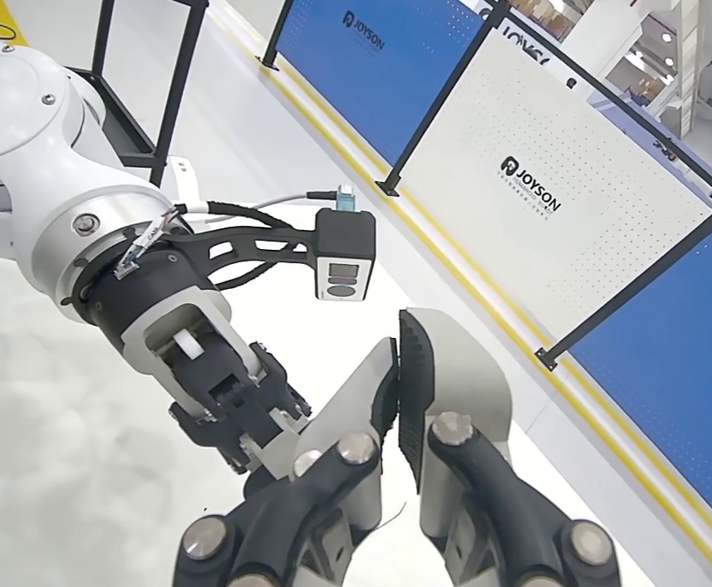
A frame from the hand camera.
> delta depth point x=616, y=101 vs point x=252, y=325 in centimetres?
93
> distance from camera to point x=303, y=347 in centimetres?
48
> How far from point x=176, y=478 is point x=252, y=325 in centimetres?
17
> Depth to point x=83, y=6, please. (Unit: centimetres)
173
> depth of point x=646, y=2
(Unit: centimetres)
387
> What's the camera's distance to point x=176, y=478 in centimetres?
32
